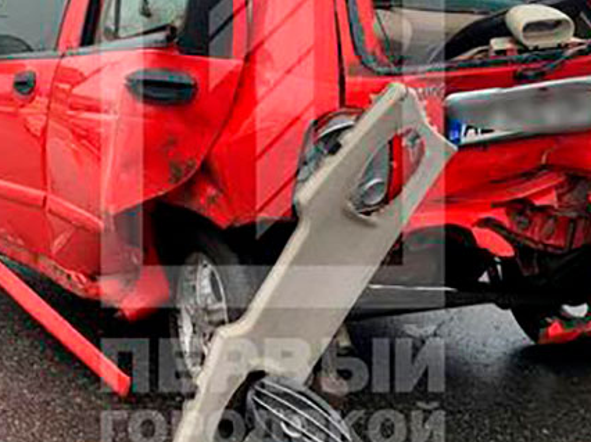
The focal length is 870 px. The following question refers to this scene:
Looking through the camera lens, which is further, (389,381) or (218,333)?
(389,381)

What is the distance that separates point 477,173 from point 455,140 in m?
0.15

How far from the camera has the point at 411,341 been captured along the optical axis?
3905mm

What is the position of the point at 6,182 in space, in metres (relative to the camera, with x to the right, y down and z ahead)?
(-1.23, -0.16, 3.64)

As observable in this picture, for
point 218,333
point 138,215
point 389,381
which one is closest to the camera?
point 218,333

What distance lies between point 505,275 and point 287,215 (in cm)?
117

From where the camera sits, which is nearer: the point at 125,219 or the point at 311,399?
the point at 311,399

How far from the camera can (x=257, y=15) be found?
8.40 ft

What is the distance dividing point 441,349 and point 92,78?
192 cm

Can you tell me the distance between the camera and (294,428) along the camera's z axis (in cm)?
240

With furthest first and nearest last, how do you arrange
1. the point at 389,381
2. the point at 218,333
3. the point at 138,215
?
the point at 389,381 → the point at 138,215 → the point at 218,333

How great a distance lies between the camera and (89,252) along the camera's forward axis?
10.2 feet

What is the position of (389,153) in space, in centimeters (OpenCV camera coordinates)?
(27, -20, 248)

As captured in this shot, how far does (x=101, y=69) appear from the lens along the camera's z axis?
2872 mm

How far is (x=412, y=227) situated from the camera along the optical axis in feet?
8.52

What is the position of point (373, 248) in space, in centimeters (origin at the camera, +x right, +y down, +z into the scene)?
(22, 8, 252)

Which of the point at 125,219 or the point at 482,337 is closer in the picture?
the point at 125,219

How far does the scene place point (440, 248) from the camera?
2.80 m

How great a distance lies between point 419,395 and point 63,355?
1.45m

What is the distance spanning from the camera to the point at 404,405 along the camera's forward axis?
325 cm

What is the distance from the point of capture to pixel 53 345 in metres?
3.70

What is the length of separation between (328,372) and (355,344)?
1.01 meters

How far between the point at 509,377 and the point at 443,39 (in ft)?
4.72
